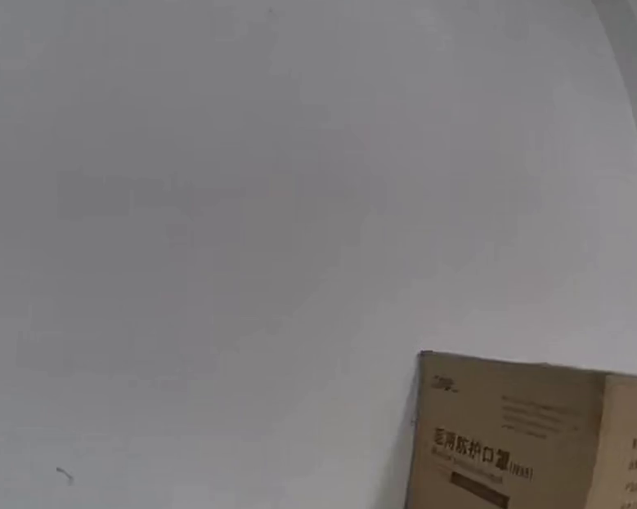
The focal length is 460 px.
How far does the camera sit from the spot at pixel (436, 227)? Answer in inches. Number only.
53.6

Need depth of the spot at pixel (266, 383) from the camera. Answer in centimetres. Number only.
109.5

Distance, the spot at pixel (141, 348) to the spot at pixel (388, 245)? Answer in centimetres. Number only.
70.2

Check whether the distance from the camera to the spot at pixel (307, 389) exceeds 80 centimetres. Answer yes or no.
Yes.

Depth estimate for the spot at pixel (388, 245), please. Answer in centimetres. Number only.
128.9

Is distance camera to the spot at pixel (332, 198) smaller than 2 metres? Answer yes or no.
Yes.

